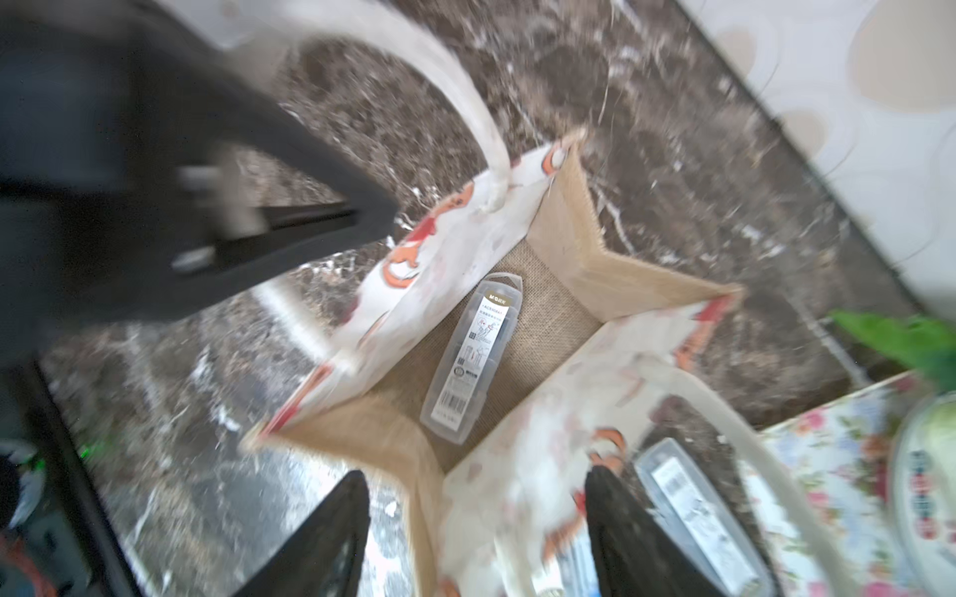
is the gripper right of the canvas bag at column 599, row 359
A. Yes B. No
B
What's the distance to the canvas bag at column 599, row 359 from the camera position?
A. 25.0 cm B. 105.4 cm C. 65.2 cm D. 40.3 cm
A
